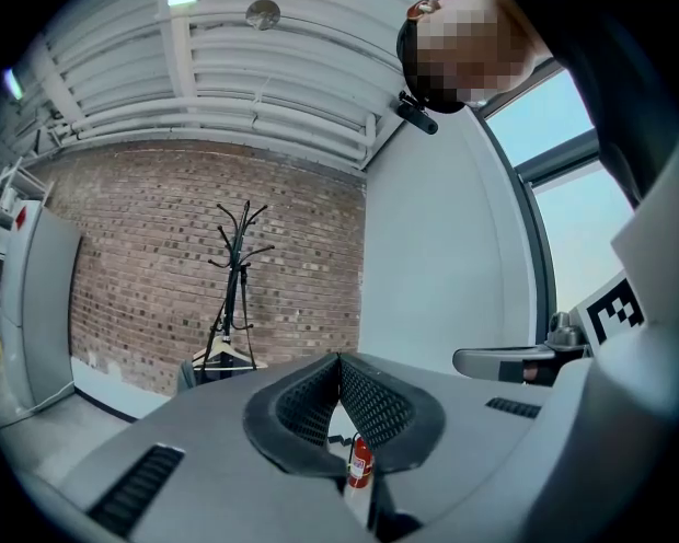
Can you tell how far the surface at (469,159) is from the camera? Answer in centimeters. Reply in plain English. Relative to the camera, the surface at (469,159) sits at a depth of 68.0 cm.
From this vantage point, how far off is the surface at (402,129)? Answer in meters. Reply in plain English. The distance from the camera to the surface at (402,129) is 1.203 m.
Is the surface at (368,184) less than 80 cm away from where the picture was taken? no
